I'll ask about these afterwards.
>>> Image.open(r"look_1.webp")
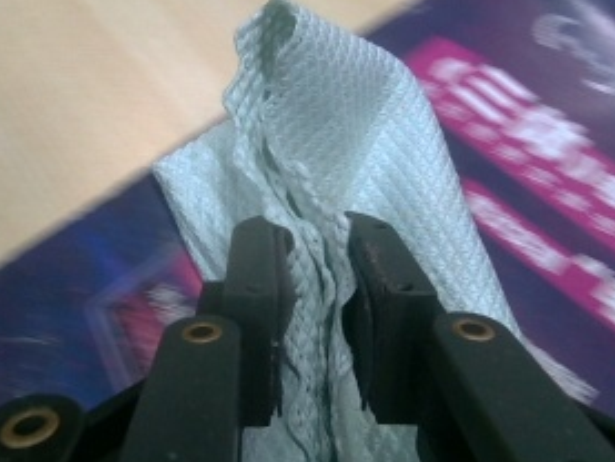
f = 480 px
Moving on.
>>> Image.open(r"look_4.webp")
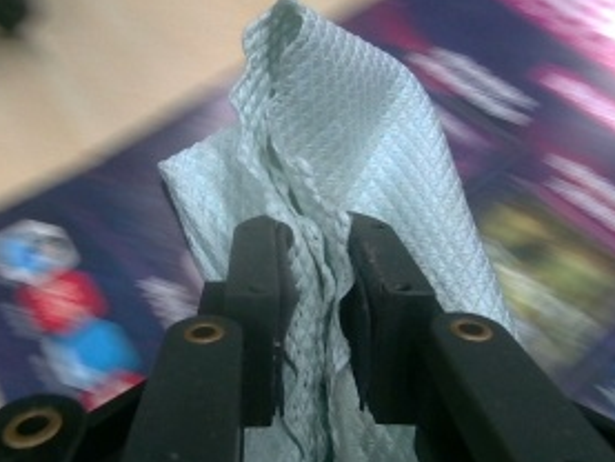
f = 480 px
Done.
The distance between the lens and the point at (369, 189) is 103 mm.
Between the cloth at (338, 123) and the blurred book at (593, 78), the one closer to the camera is the cloth.
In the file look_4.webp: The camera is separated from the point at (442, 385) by 63 mm.
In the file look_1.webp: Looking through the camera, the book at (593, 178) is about 141 mm away.
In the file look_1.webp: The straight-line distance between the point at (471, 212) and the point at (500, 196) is 19 mm.
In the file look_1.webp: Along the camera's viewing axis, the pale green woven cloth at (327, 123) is 112 mm out.
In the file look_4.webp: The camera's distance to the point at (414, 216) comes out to 102 mm.
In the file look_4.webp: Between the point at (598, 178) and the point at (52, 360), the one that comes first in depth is the point at (52, 360).
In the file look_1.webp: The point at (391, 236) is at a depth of 90 mm.
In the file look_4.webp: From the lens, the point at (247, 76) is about 110 mm away.
